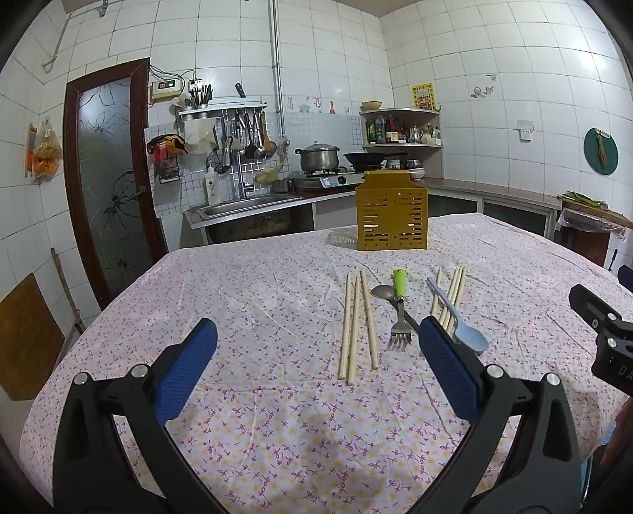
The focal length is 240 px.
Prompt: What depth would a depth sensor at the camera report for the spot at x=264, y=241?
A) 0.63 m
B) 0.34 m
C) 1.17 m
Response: A

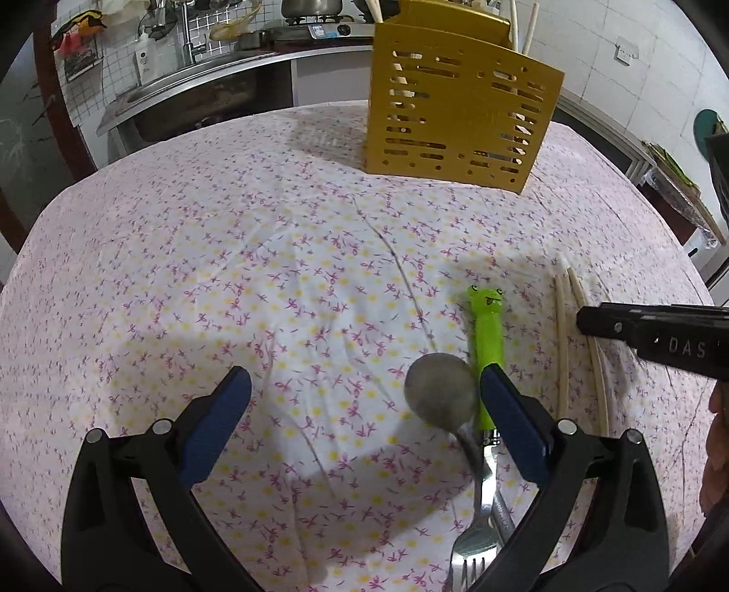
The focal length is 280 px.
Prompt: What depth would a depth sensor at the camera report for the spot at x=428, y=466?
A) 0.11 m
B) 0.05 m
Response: A

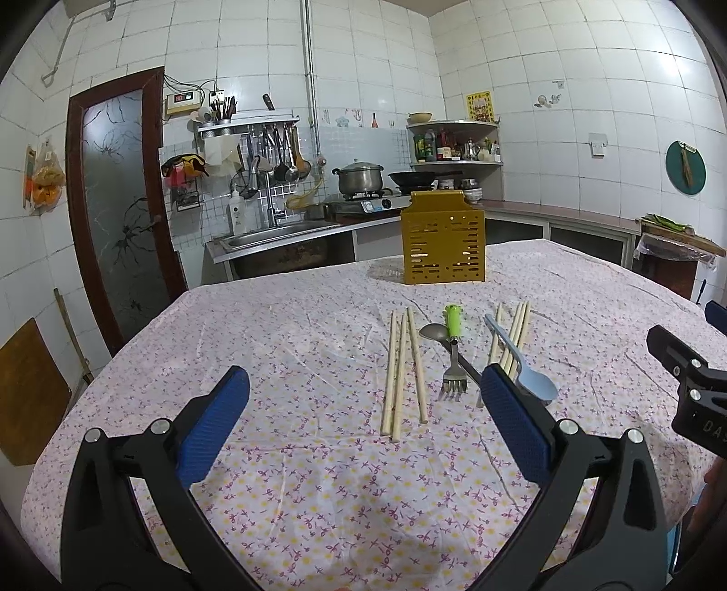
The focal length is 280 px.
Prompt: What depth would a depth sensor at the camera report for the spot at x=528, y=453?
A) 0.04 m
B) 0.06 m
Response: B

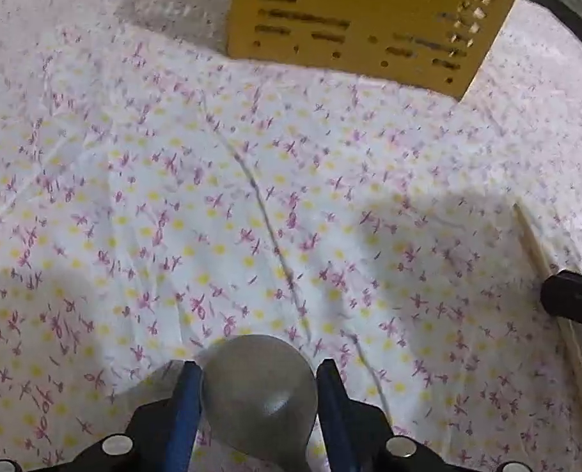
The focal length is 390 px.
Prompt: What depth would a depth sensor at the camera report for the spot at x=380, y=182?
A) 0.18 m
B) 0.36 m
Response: A

